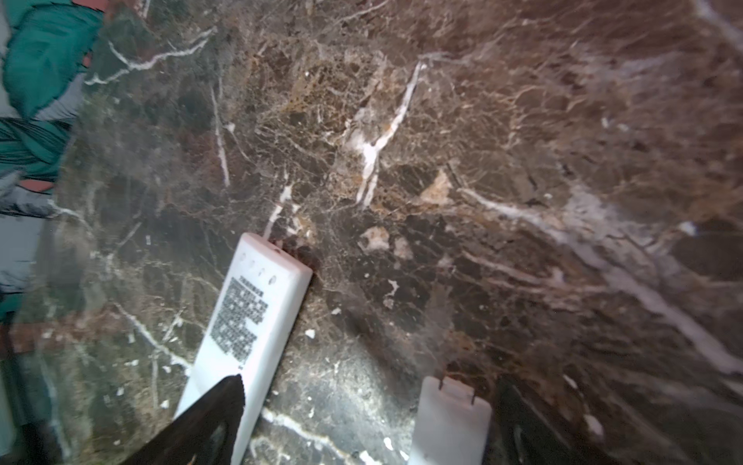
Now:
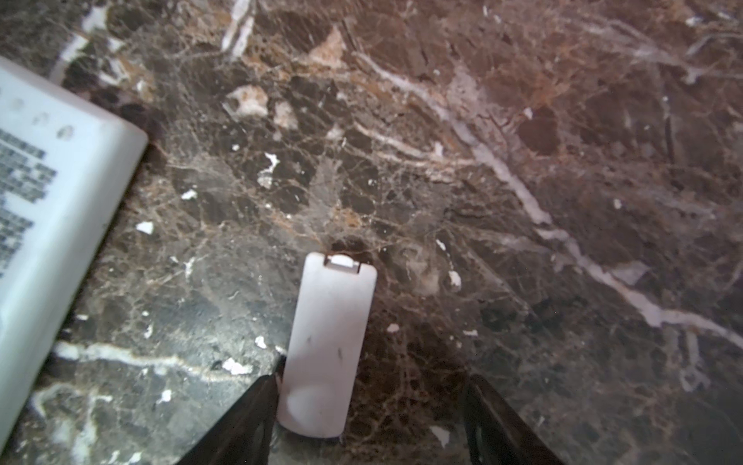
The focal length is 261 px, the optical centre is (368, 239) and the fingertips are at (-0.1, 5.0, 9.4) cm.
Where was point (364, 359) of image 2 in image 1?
out of view
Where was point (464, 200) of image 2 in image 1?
[597, 332]
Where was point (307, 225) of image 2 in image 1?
[424, 343]
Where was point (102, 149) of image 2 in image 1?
[289, 289]
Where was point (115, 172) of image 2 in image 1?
[295, 300]
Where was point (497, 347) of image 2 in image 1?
out of view
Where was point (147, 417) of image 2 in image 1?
out of view
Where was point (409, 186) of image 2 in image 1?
[525, 313]
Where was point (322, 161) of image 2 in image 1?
[435, 287]
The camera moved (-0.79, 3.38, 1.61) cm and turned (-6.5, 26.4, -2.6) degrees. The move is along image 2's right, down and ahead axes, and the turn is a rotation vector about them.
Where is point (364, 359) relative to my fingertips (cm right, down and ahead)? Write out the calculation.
Match in image 1: out of view, so can't triangulate
Depth ~ 9.8 cm
Right of the camera ~ -0.2 cm
Down from the camera ~ 4.2 cm
From the fingertips = (right, down, depth) - fingertips = (-0.2, 4.2, 9.8) - (-0.1, 5.0, 9.4) = (-0.1, -0.8, 0.4) cm
If I closed now, would that point be between the fingertips? maybe
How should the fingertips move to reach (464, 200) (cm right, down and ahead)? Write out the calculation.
Match in image 1: (597, 332)
Lens distortion: small, but non-square pixels can throw off triangulation
Depth ~ 9.9 cm
Right of the camera = (x - centre x) * depth / focal length = (464 - 368) * 9.9 / 261 = 3.6 cm
Down from the camera = (y - centre y) * depth / focal length = (200 - 239) * 9.9 / 261 = -1.5 cm
From the fingertips = (right, down, depth) - fingertips = (3.6, -1.5, 9.9) - (-0.1, 5.0, 9.4) = (3.7, -6.5, 0.5) cm
If I closed now, would that point be between the fingertips? no
